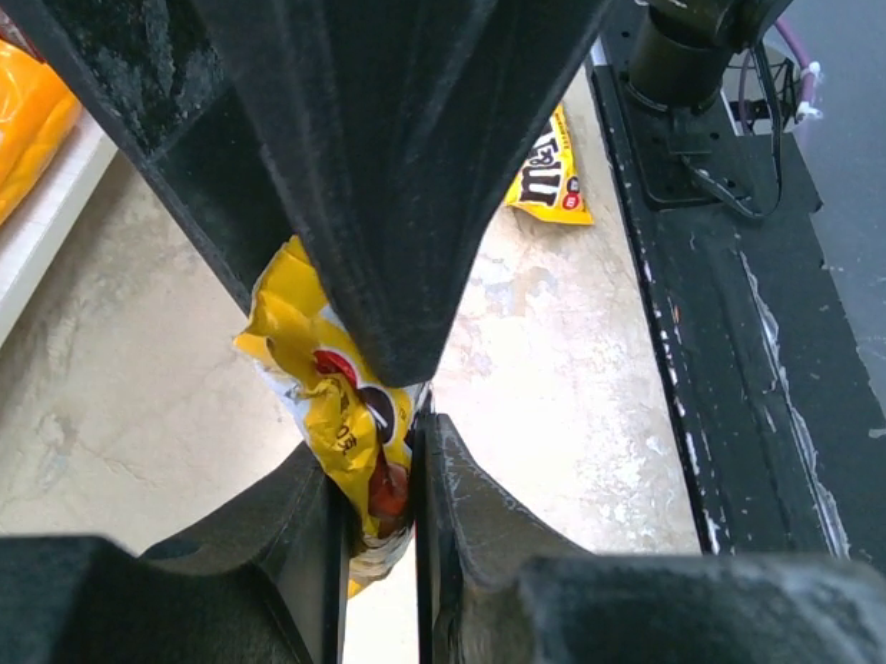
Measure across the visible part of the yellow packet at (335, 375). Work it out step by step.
True size ≈ 6.0 cm
Edges: (279, 252), (409, 539)
Apparent size = √((409 - 279)² + (539 - 252)²) = 315 px
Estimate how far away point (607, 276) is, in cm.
39.1
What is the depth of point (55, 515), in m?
0.34
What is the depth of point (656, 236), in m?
0.40
